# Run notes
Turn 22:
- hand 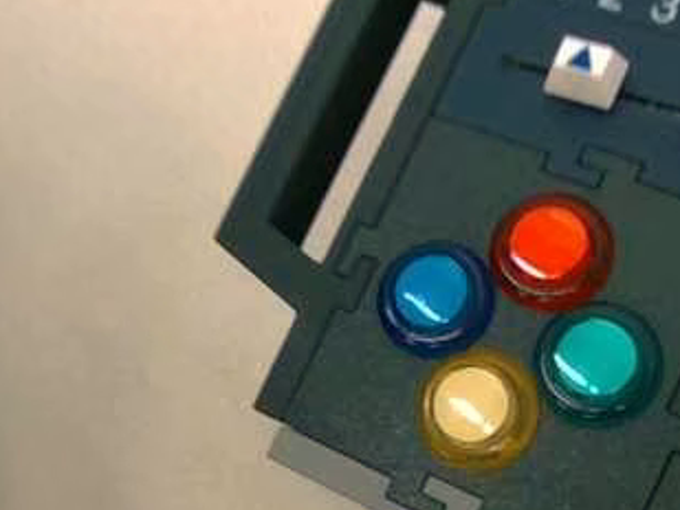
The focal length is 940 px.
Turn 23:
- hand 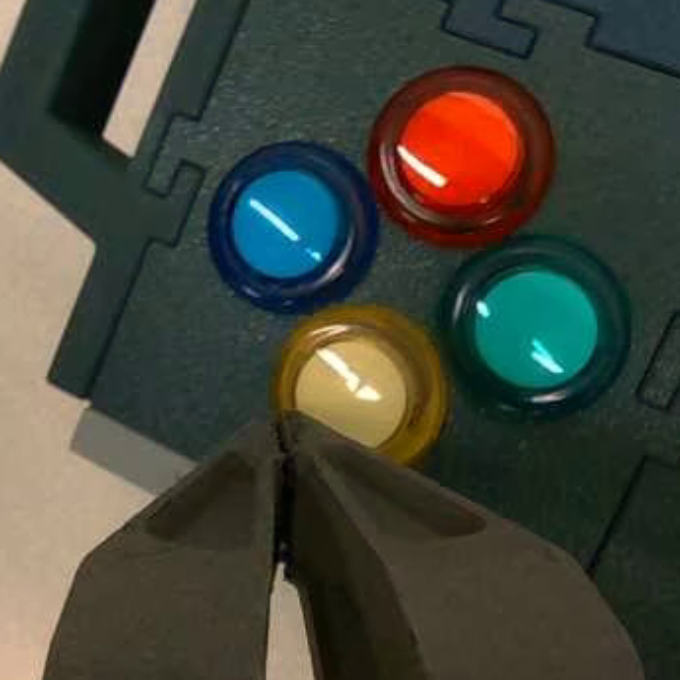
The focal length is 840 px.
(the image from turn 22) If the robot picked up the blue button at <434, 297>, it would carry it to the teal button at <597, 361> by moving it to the right in the frame.
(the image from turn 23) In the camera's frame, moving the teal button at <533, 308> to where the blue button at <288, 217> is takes 4.0 cm to the left, 1.6 cm up and 1.2 cm forward.
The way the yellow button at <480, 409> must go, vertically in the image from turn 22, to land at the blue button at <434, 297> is up.
